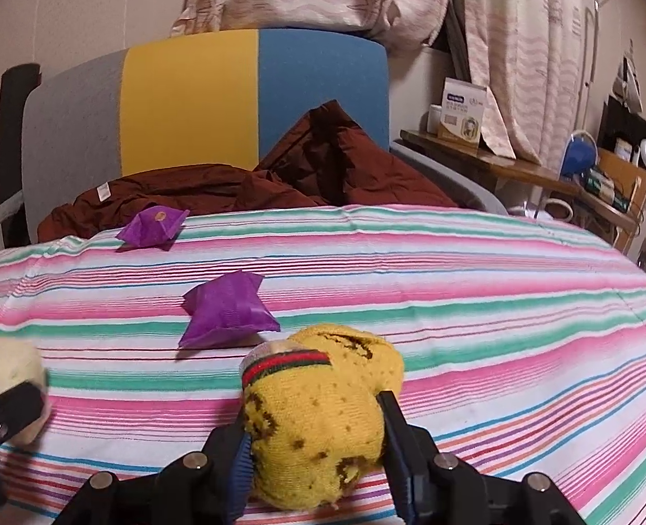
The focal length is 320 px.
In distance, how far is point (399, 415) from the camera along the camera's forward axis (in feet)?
0.308

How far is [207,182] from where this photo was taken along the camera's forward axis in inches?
29.41

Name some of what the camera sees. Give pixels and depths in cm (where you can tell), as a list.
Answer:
- red-green cuff (287, 364): 9.7 cm
- cluttered wooden shelf (537, 166)

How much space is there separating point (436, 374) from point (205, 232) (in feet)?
0.806

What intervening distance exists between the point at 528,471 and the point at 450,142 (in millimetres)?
1099

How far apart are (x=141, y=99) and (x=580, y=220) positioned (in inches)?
76.14

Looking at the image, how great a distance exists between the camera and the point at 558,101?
1.067m

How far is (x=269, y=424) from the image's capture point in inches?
3.24

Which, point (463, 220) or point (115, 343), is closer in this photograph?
point (115, 343)

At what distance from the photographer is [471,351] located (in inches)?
7.46

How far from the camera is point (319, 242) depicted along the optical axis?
0.301 m

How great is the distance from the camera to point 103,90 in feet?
2.113

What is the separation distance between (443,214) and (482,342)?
0.237 meters

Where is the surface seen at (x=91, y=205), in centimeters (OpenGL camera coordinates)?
(-58.2, 16.9, -65.8)

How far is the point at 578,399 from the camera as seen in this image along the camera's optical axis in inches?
5.91

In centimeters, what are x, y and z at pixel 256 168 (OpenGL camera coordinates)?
(-13.6, 19.8, -64.5)

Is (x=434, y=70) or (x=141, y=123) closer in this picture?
(x=141, y=123)
